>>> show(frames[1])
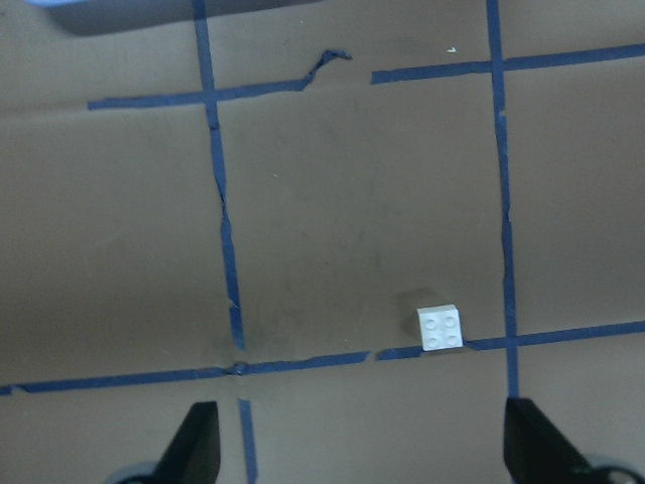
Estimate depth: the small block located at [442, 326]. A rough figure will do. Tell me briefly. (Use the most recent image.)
It's 0.38 meters away.
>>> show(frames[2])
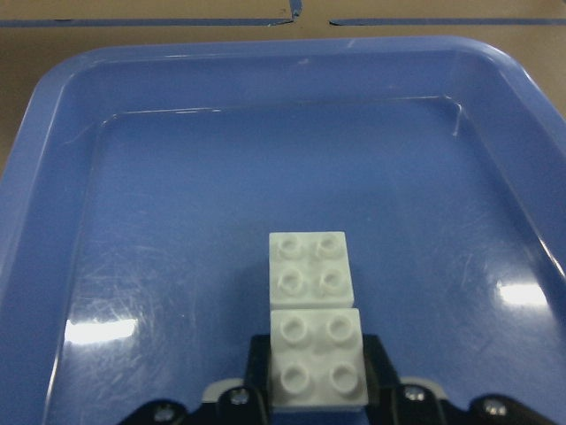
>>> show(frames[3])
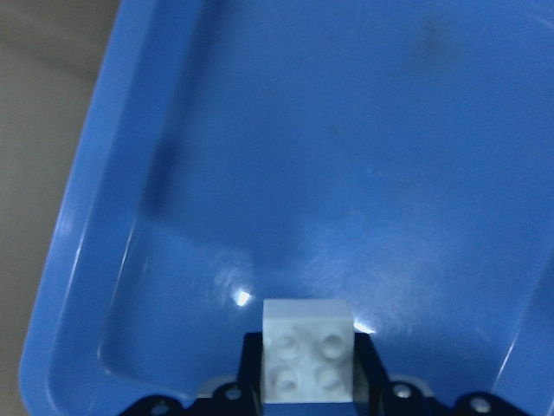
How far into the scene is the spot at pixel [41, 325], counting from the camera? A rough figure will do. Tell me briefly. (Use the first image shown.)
About 0.40 meters from the camera.
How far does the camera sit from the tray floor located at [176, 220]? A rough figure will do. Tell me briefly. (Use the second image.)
It's roughly 0.20 meters from the lens.
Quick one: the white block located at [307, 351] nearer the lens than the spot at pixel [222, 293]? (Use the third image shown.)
Yes
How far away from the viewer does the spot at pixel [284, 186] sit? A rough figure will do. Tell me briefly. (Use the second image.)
About 0.21 meters from the camera.
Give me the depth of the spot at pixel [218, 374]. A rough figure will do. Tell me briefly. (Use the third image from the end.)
Its depth is about 0.41 meters.
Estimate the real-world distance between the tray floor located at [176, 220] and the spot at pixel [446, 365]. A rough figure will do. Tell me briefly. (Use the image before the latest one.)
roughly 0.13 meters
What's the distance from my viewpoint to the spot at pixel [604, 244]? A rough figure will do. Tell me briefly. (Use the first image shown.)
The depth is 0.40 meters.
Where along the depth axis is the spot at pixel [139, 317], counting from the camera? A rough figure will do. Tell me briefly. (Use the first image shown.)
The depth is 0.40 meters.
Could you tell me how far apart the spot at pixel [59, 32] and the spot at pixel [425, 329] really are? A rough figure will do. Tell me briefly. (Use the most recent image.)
Around 0.24 meters, point to point.
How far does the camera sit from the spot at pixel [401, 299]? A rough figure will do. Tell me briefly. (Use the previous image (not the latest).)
About 0.18 meters.
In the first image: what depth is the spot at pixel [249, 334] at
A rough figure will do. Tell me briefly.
Looks like 0.41 meters.
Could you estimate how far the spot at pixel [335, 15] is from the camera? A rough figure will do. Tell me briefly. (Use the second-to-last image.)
Depth: 0.32 meters.
